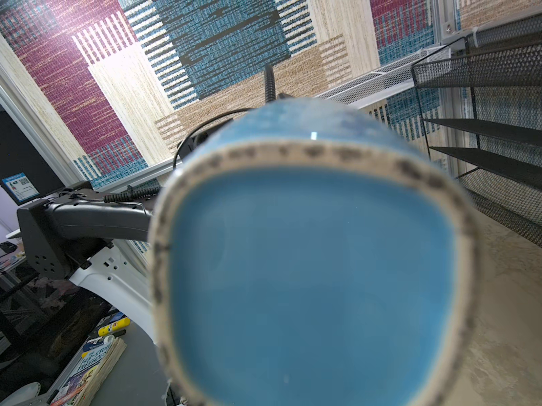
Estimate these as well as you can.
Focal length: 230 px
The spot at 356,25 has a depth from the camera of 54.0 cm.
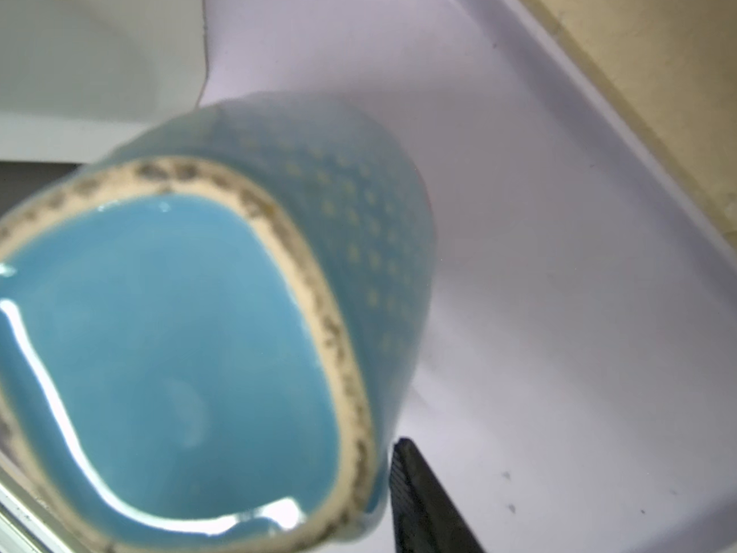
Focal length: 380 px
The spot at 506,473 has a depth from the camera of 16.8 cm.
